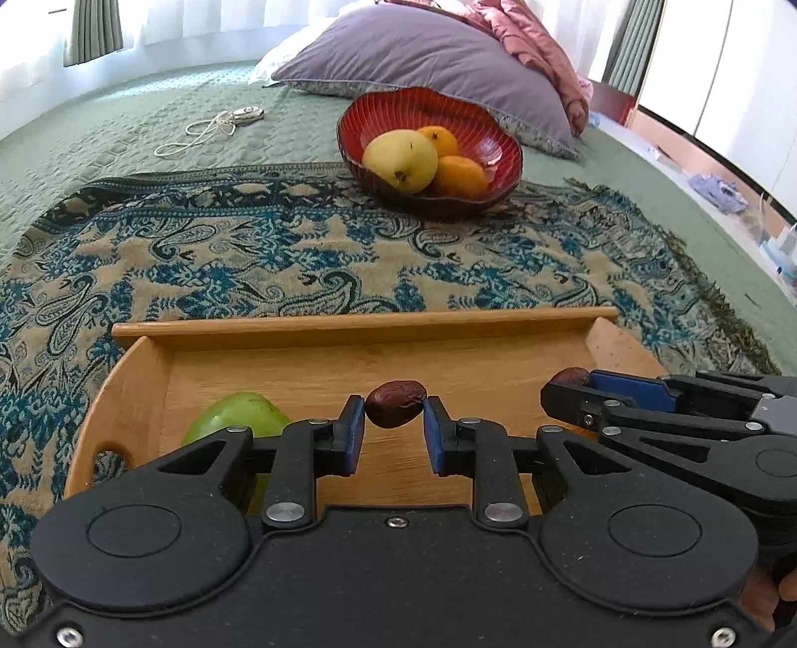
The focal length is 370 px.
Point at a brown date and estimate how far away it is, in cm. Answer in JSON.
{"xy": [395, 409], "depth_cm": 15.1}
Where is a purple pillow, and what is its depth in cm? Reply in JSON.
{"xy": [423, 54], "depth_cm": 63.7}
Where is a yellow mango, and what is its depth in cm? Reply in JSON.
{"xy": [401, 160], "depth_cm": 33.8}
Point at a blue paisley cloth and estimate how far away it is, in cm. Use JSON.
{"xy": [279, 254], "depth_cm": 28.5}
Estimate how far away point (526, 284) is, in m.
0.32
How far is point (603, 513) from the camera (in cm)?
5.3
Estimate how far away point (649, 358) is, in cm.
22.5
